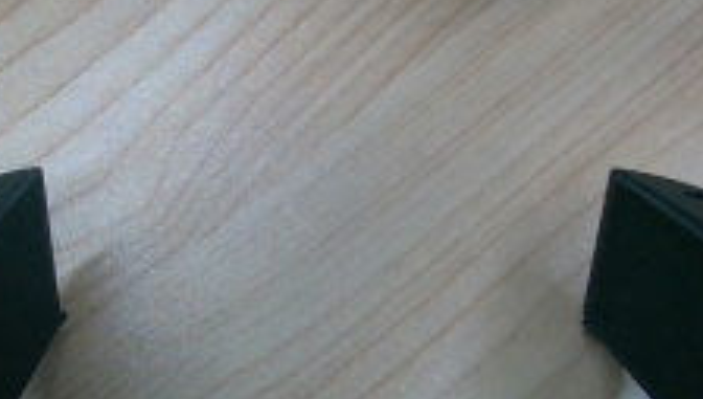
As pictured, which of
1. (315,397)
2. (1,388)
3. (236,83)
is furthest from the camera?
(236,83)

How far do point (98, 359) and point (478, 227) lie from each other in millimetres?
65

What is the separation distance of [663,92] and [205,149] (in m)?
0.085

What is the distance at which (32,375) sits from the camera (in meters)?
0.094

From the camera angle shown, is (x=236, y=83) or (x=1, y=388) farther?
(x=236, y=83)

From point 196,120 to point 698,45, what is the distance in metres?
0.097

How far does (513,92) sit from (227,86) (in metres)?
0.052

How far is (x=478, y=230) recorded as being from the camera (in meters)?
0.117

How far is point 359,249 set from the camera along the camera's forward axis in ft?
0.369

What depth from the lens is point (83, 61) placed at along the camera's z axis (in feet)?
0.400

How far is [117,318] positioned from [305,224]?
34mm

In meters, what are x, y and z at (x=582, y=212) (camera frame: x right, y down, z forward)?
(0.038, 0.002, 0.121)

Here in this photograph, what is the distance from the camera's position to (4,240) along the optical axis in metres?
0.075

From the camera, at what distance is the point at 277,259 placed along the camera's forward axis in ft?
0.362

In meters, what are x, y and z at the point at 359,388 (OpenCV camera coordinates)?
(0.001, 0.028, 0.103)

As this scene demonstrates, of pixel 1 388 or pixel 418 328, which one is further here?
pixel 418 328

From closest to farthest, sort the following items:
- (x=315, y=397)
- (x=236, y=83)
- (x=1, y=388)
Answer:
(x=1, y=388)
(x=315, y=397)
(x=236, y=83)

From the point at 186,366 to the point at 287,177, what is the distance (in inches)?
1.41

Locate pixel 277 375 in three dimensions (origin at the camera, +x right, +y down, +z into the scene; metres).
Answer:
(-0.011, 0.027, 0.102)

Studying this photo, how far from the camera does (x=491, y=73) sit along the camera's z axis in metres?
0.131

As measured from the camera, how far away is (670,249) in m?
0.085

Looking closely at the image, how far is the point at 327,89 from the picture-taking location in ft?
0.410

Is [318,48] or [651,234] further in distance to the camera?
[318,48]
